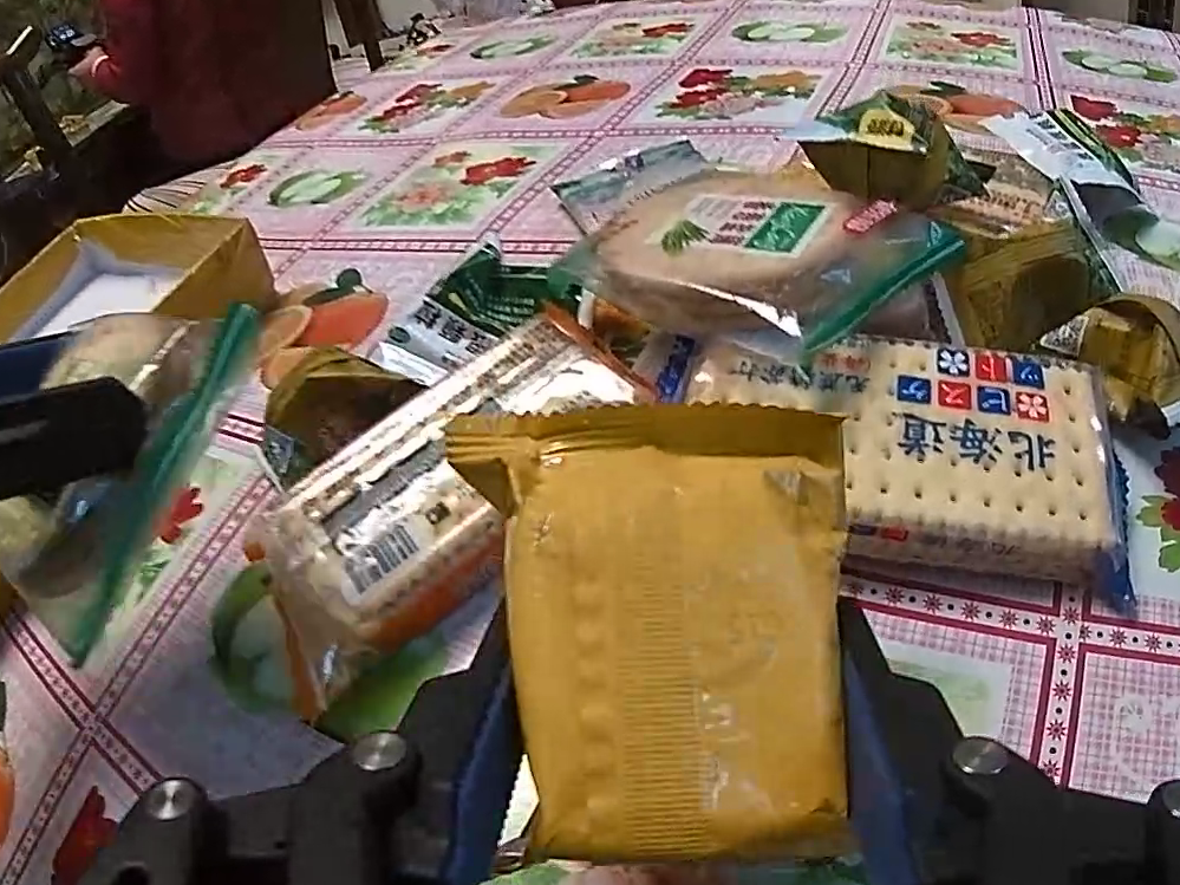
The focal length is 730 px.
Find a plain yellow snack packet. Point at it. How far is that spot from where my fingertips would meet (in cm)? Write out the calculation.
Where the fingertips would meet: at (681, 636), depth ≈ 12.9 cm
Plain yellow snack packet: at (683, 603), depth ≈ 9.0 cm
Forward = object depth − fingertip depth = 9.0 − 12.9 = -3.9 cm
Right of the fingertips ≈ 0.0 cm
Down from the fingertips ≈ -1.6 cm
Straight-line distance = √(forward² + right² + down²) = √((-3.9)² + 0.0² + (-1.6)²) = 4.2 cm
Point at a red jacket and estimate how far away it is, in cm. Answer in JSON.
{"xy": [175, 0], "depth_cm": 93.4}
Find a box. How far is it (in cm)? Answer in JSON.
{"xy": [141, 248], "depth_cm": 34.2}
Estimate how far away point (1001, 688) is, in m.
0.138
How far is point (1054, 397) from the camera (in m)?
0.164
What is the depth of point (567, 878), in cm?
12.4
